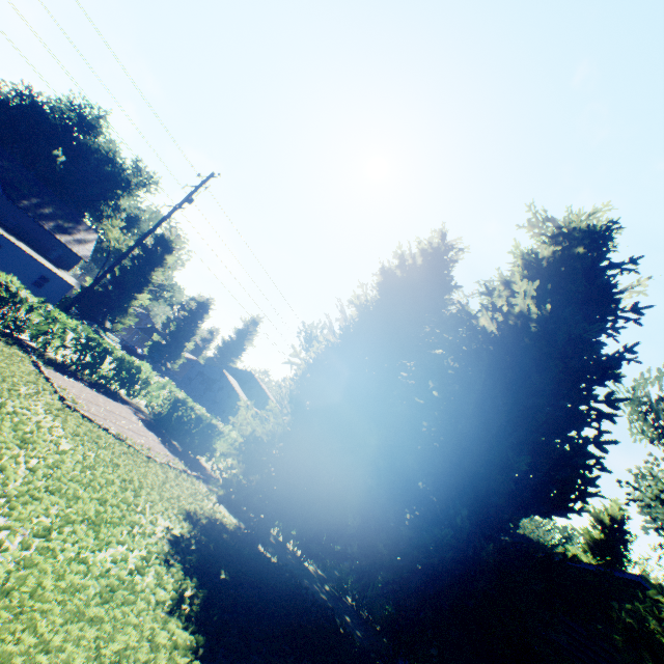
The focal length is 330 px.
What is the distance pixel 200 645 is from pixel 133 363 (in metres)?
14.5

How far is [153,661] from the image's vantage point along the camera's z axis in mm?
3668

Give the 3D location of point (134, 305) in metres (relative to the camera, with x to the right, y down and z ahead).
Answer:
(-23.96, -3.21, 40.25)

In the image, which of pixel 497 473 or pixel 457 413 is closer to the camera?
pixel 497 473

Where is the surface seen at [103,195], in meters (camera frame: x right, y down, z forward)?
(-35.27, -21.03, 51.19)

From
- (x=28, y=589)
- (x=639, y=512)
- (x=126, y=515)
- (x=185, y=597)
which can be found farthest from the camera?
(x=639, y=512)

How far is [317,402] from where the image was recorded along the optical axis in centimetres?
1011

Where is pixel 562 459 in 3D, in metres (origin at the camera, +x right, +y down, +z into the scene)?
(4.64, 2.56, 6.68)

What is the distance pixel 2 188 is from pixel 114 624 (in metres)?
49.9

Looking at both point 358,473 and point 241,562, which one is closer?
point 241,562

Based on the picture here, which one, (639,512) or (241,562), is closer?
(241,562)

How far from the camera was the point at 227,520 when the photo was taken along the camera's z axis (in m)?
9.55

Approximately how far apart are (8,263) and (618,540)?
77051 millimetres

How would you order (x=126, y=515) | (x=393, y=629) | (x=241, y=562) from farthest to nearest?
(x=241, y=562)
(x=393, y=629)
(x=126, y=515)

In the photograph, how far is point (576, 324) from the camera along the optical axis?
816 cm

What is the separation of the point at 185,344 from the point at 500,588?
199 ft

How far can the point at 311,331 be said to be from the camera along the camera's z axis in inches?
1246

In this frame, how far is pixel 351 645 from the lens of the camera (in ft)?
22.9

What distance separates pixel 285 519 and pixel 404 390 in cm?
492

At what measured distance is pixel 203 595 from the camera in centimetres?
537

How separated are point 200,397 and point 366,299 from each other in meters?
43.3

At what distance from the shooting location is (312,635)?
6406 millimetres

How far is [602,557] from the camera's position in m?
40.2
